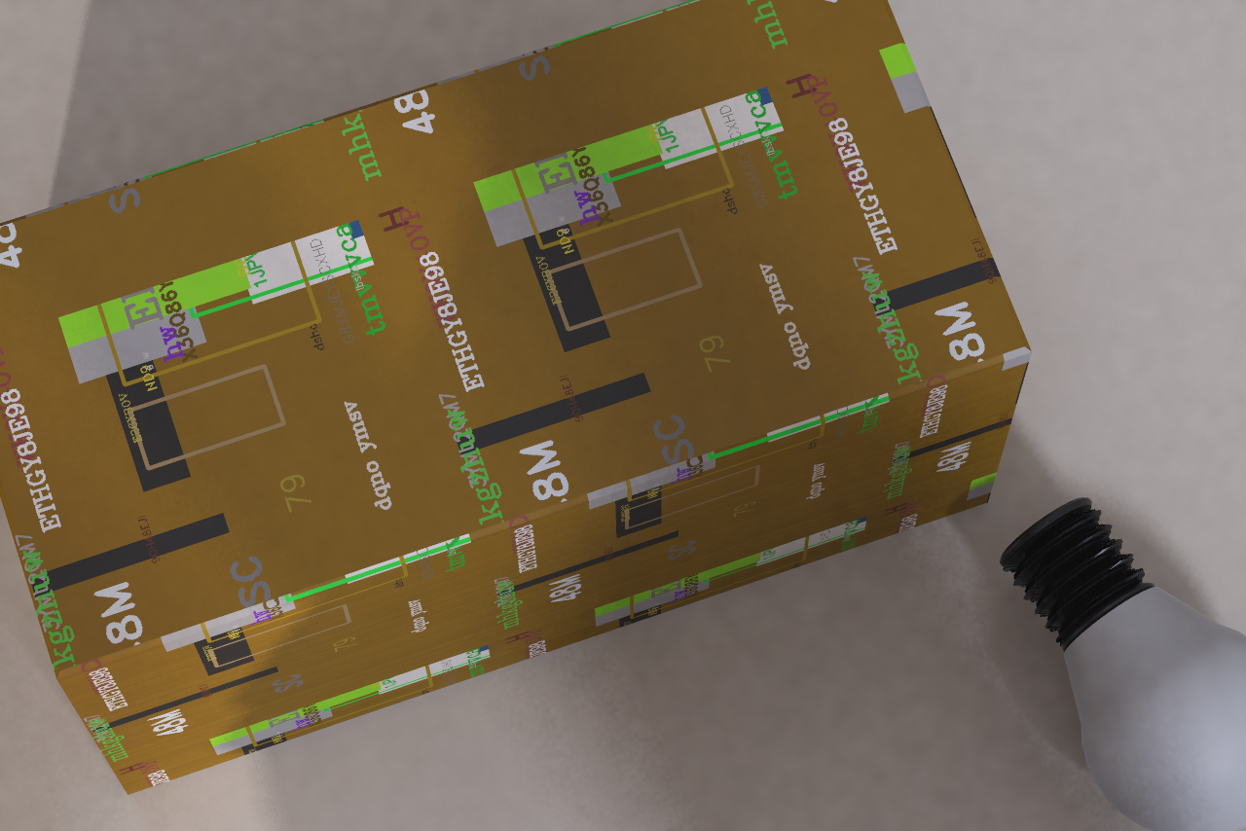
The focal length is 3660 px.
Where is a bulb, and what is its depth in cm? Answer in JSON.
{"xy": [1140, 676], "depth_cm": 51.9}
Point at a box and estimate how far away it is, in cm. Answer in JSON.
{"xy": [492, 372], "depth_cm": 49.0}
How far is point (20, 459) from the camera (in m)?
0.487
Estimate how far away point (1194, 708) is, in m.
0.514
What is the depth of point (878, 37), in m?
0.505
